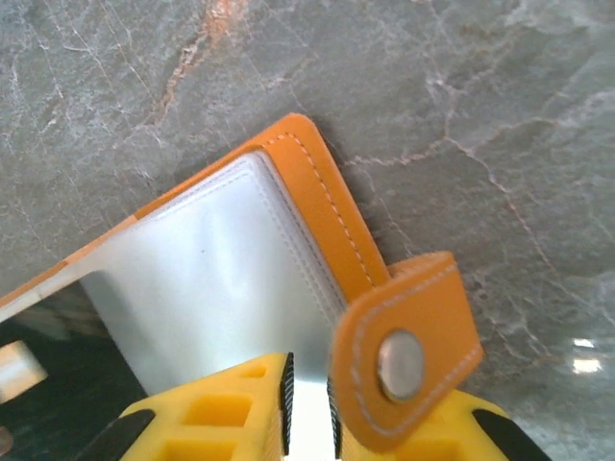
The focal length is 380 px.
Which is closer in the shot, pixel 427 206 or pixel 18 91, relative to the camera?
pixel 427 206

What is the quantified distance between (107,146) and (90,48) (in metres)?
0.03

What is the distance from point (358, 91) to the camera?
0.08 m

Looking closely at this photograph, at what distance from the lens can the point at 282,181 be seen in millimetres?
78

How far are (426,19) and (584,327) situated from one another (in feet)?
0.23

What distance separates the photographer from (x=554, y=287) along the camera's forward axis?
7.7 cm

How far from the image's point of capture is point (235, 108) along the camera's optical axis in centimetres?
9.3

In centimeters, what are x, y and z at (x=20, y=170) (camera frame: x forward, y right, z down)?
(12.9, -10.1, -2.0)

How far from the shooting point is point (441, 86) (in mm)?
75

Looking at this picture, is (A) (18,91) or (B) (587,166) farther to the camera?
(A) (18,91)

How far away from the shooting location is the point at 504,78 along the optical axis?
0.232ft

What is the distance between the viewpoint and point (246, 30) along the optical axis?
8.7cm

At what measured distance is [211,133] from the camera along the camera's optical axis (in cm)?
9.7

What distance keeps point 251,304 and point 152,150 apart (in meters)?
0.05

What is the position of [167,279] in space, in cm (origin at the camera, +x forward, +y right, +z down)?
(9.5, -3.7, 1.3)

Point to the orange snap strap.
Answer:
[405,357]

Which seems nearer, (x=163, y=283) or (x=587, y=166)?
(x=587, y=166)

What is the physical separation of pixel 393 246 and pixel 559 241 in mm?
33
